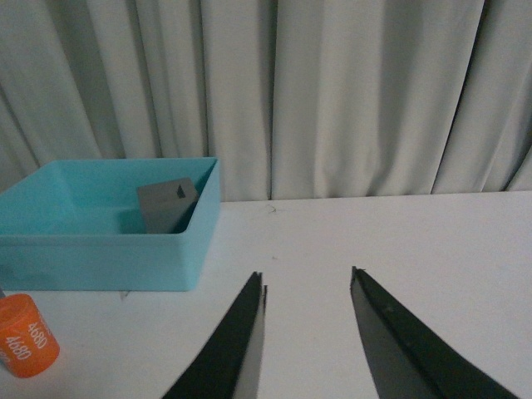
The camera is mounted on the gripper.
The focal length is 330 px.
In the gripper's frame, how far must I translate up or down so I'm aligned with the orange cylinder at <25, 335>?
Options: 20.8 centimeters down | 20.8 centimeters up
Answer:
20.8 centimeters down
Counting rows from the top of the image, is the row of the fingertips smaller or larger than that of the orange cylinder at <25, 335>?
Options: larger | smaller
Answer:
smaller
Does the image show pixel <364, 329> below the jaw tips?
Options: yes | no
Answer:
yes
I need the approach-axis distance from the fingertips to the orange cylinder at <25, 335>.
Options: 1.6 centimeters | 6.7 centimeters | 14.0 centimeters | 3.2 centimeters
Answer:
14.0 centimeters
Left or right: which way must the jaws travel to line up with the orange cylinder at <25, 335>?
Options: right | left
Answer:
left
